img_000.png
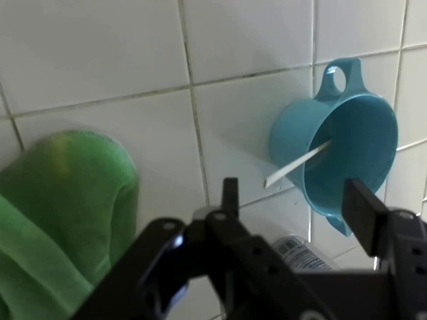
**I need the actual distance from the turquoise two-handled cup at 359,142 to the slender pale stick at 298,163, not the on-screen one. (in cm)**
Measured in 3D, the distance from the turquoise two-handled cup at 359,142 to the slender pale stick at 298,163 is 8.1 cm.

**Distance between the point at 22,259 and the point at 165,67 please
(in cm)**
The actual distance between the point at 22,259 and the point at 165,67 is close to 14.3 cm.

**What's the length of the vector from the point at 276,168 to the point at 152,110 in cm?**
The point at 276,168 and the point at 152,110 sit about 12.4 cm from each other.

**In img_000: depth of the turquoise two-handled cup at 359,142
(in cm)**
In camera coordinates, the turquoise two-handled cup at 359,142 has a depth of 27.0 cm.

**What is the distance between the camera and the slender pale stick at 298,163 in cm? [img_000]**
The slender pale stick at 298,163 has a depth from the camera of 22.5 cm.

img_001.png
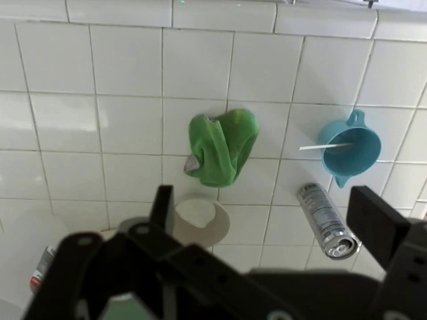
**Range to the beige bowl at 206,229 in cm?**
In this image, the depth of the beige bowl at 206,229 is roughly 67.3 cm.

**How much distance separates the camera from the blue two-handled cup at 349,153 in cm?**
From the lens, the blue two-handled cup at 349,153 is about 60.7 cm away.

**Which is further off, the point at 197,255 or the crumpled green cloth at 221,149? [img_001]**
Comparing how far the point at 197,255 and the crumpled green cloth at 221,149 are from the camera, the farther is the crumpled green cloth at 221,149.

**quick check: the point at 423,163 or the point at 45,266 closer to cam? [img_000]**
Looking at the point at 423,163 and the point at 45,266, the camera sits closer to the point at 45,266.

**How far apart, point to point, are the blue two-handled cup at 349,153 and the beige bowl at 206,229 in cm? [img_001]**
Taking depth into account, the blue two-handled cup at 349,153 and the beige bowl at 206,229 are 31.1 cm apart.

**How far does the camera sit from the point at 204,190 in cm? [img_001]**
Along the camera's viewing axis, the point at 204,190 is 65.0 cm out.

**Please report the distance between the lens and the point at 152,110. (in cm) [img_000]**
The scene depth at the point at 152,110 is 22.8 cm.

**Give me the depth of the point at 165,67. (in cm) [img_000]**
The point at 165,67 lies at roughly 22.2 cm from the camera.

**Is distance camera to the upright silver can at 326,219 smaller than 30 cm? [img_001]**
No

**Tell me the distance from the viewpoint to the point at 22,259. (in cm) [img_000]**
Along the camera's viewing axis, the point at 22,259 is 18.9 cm out.

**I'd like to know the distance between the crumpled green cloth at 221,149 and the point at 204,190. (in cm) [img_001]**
Straight-line distance, the crumpled green cloth at 221,149 to the point at 204,190: 11.8 cm.

